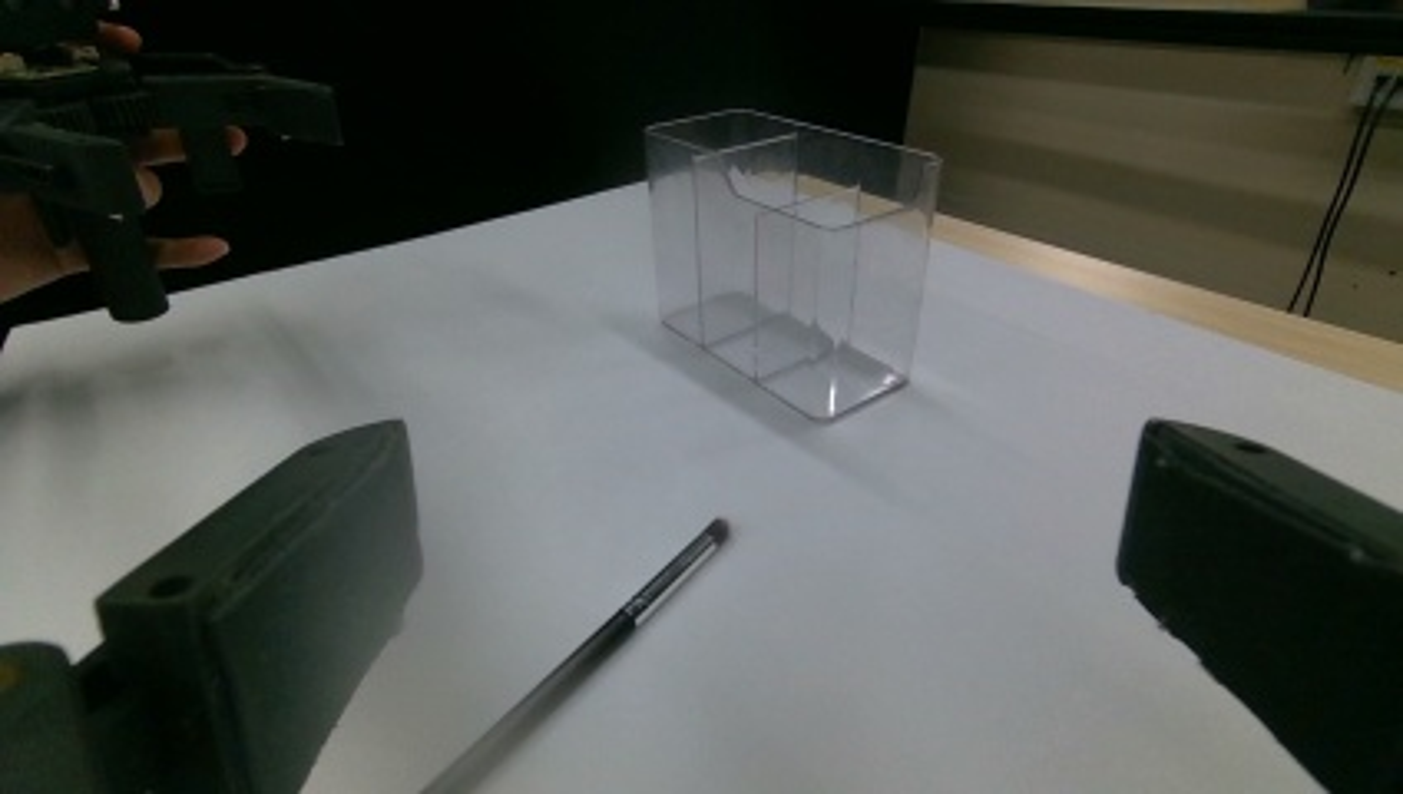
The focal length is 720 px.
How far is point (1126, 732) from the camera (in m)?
0.179
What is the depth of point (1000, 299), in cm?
38.4
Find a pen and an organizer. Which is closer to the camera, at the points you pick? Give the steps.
Pen: at (564, 686), depth ≈ 19.8 cm
Organizer: at (802, 256), depth ≈ 26.6 cm
Compare the depths: 19.8 < 26.6
Closer: pen
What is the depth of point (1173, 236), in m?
1.241
